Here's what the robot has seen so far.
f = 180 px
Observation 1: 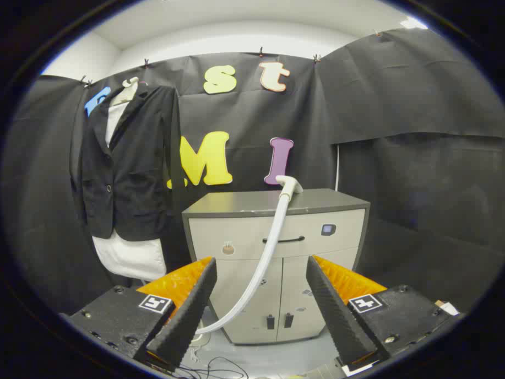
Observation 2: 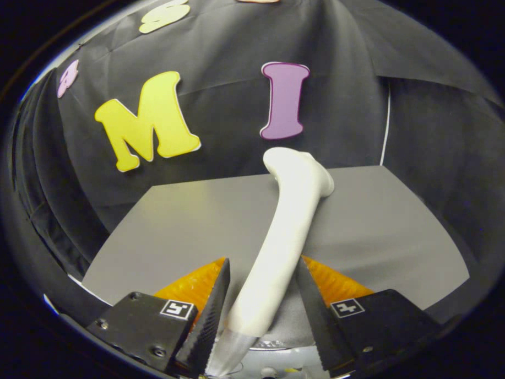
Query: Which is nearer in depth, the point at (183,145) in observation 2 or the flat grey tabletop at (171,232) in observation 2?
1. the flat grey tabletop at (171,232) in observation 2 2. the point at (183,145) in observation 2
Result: 1
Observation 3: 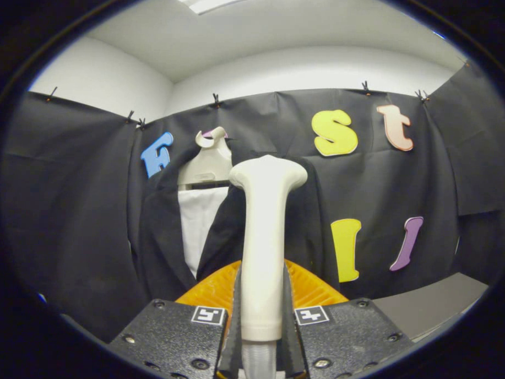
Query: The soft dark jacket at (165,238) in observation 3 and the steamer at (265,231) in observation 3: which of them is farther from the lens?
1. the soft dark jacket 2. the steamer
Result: 1
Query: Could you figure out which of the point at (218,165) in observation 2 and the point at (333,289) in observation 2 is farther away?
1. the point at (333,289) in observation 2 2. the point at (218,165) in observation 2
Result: 2
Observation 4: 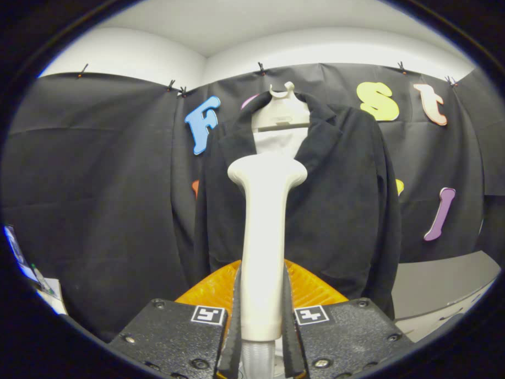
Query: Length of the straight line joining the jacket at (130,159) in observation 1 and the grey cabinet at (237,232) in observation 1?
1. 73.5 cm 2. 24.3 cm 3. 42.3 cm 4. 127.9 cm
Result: 3
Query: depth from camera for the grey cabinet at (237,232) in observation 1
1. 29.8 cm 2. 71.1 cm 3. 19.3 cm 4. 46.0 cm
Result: 4
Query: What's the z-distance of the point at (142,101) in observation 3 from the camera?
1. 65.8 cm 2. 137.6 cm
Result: 2
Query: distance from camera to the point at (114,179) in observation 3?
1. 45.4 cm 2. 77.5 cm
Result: 2
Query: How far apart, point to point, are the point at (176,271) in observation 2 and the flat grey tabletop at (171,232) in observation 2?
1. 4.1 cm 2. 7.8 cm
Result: 2
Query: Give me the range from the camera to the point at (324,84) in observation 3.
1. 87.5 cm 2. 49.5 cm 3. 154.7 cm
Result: 1
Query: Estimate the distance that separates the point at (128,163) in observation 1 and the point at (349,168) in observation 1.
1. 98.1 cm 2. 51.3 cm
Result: 1
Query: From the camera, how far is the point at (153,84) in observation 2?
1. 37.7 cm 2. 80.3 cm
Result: 1
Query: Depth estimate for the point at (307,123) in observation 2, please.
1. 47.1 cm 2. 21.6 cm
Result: 1
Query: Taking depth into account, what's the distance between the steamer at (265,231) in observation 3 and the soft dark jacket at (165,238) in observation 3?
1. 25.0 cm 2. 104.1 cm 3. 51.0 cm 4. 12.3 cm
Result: 1
